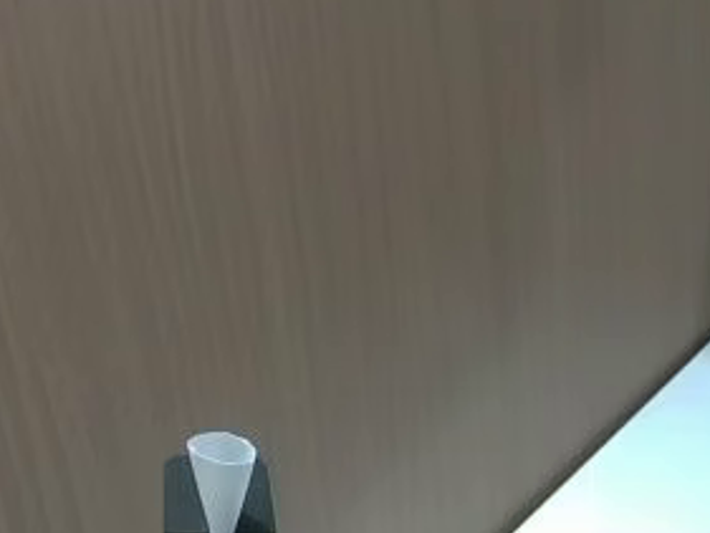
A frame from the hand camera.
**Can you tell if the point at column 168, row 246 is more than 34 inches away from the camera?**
no

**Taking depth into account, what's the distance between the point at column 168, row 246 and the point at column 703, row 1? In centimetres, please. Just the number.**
45.4

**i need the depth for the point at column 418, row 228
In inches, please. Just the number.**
18.8

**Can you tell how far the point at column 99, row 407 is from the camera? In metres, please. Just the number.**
0.348

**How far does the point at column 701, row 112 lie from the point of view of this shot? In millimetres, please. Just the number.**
704

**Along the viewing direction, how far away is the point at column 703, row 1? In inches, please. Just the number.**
26.6

